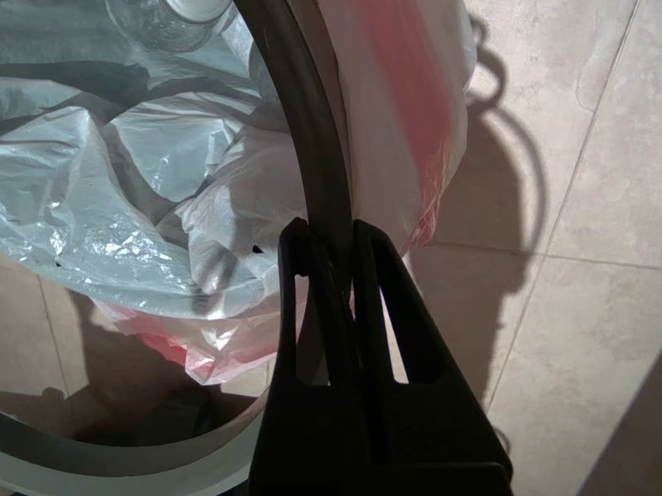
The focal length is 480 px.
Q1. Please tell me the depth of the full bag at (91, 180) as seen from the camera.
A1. 24.6 centimetres

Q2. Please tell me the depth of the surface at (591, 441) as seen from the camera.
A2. 67.3 centimetres

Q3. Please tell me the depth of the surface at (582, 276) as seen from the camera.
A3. 54.7 centimetres

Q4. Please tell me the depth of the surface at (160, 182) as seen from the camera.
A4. 26.5 centimetres

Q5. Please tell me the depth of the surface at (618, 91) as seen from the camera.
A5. 44.6 centimetres

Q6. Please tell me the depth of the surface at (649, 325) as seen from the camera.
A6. 57.5 centimetres

